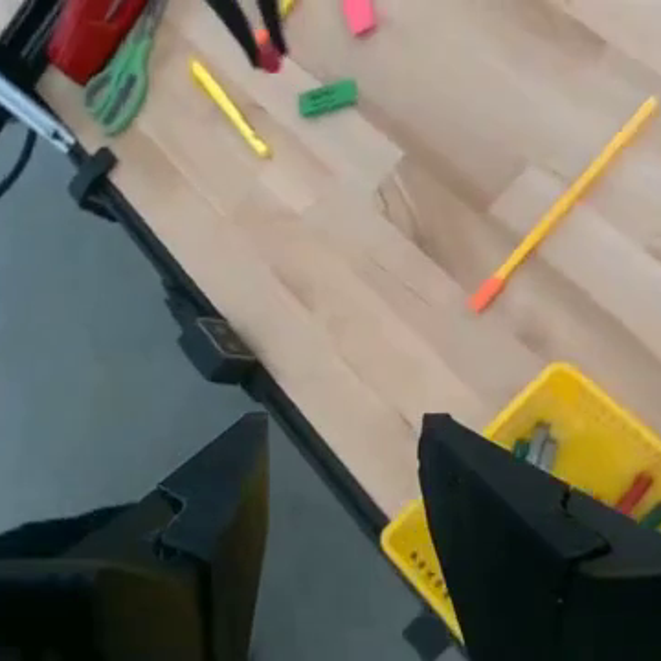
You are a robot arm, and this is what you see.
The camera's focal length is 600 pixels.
Trimming one side off the image so that the part of the yellow bin near <606, 447> is cut out, which side goes, the right or left?
Options: left | right

right

If I poke the yellow bin near <606, 447> on its right side, will it slide toward the centre of the photo?
Options: yes | no

yes

